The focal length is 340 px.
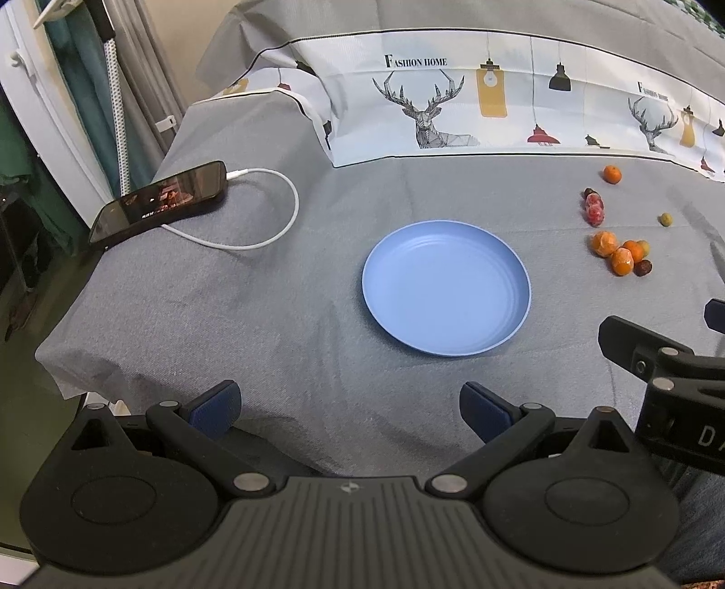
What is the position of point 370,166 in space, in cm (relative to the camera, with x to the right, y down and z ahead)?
(3.1, -24.5, 57.1)

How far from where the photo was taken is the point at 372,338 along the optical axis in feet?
1.222

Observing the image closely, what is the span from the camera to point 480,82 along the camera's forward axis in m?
0.561

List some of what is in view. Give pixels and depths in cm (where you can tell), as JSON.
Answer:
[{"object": "empty blue plate", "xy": [447, 290], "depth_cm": 39.6}, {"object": "black phone", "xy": [158, 204], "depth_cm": 29.4}, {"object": "white charging cable", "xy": [292, 222]}]

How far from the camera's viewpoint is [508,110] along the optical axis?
1.918 ft

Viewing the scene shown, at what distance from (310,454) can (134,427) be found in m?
0.201

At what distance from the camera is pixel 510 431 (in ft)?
0.260

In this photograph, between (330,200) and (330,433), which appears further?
(330,200)

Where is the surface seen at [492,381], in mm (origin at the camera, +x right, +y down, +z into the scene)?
(147, 83, 329)

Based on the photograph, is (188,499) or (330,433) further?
(330,433)

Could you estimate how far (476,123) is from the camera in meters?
0.601

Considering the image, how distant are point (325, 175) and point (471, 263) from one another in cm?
29.3

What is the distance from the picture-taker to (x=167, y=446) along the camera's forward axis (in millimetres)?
73

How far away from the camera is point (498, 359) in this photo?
341 mm

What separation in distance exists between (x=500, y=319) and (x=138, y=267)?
381mm

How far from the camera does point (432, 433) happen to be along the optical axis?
0.311 meters

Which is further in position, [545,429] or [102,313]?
[102,313]

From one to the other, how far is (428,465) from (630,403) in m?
0.252
